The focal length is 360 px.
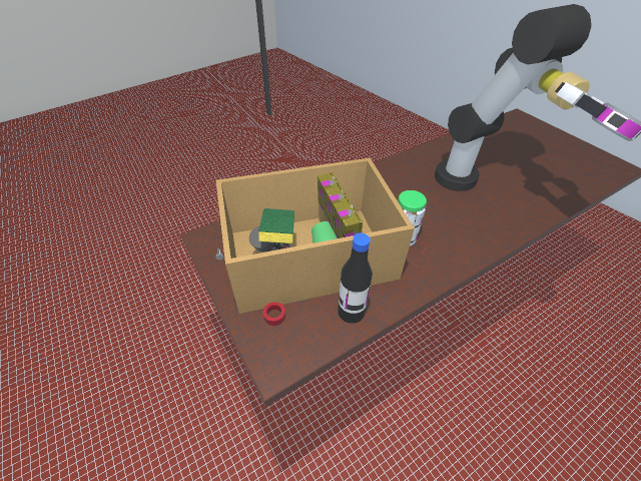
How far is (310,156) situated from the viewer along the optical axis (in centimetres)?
277.7

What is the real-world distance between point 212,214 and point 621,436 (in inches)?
90.49

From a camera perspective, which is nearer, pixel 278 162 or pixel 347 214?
pixel 347 214

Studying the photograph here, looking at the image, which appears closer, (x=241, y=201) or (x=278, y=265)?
(x=278, y=265)

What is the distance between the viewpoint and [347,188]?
0.943 meters

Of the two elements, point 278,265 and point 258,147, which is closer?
point 278,265

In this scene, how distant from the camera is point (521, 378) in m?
1.604

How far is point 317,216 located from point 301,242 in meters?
0.099

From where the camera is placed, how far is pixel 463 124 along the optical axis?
0.962 meters

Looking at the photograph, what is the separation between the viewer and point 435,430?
145.2 cm

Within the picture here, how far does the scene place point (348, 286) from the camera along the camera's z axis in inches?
26.92

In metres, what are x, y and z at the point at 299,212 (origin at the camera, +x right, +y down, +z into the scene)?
(-0.055, -0.074, 0.961)

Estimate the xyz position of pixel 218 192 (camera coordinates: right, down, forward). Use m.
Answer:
(-0.227, -0.106, 0.801)

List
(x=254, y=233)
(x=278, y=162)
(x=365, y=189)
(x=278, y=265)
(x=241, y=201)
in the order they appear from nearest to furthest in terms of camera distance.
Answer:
(x=278, y=265)
(x=254, y=233)
(x=241, y=201)
(x=365, y=189)
(x=278, y=162)

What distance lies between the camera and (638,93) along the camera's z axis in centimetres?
203.7

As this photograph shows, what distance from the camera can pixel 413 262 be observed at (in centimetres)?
89.3

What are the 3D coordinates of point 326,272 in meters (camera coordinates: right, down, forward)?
(0.012, 0.067, 0.759)

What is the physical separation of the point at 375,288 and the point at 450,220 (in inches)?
12.90

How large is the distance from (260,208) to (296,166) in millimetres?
1830

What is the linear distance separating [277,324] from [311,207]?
0.336 metres

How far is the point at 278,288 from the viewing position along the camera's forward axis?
756 millimetres

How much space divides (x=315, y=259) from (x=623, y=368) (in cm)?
176.1

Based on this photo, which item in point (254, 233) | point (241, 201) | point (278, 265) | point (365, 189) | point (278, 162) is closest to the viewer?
point (278, 265)
